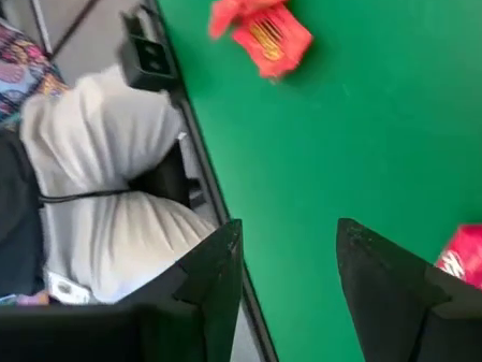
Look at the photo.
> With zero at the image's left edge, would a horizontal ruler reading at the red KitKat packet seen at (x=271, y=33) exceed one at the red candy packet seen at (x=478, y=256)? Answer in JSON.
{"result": "no"}
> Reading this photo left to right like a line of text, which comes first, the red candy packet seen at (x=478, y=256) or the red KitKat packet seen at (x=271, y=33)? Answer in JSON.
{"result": "the red KitKat packet"}
